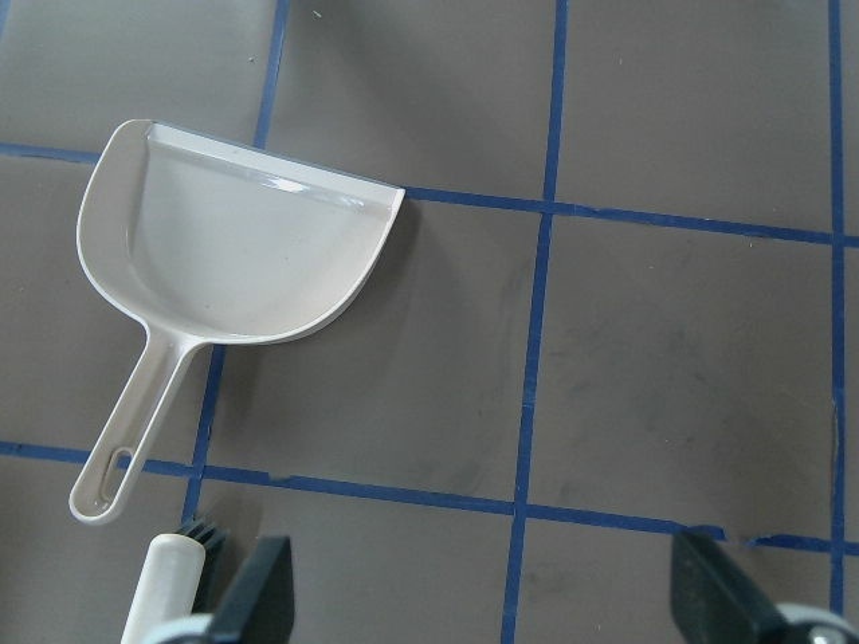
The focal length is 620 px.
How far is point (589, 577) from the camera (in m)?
0.454
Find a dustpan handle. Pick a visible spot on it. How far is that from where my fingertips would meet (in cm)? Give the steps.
Where the fingertips would meet: at (479, 550), depth ≈ 16.0 cm
Dustpan handle: at (102, 486), depth ≈ 40.1 cm
Ahead = object depth - fingertip depth = 40.1 - 16.0 = 24.1 cm
Right of the fingertips ≈ -22.8 cm
Down from the fingertips ≈ 4.9 cm
Straight-line distance = √(ahead² + right² + down²) = √(24.1² + (-22.8)² + 4.9²) = 33.5 cm
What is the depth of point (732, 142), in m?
0.510
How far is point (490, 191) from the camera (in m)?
0.504
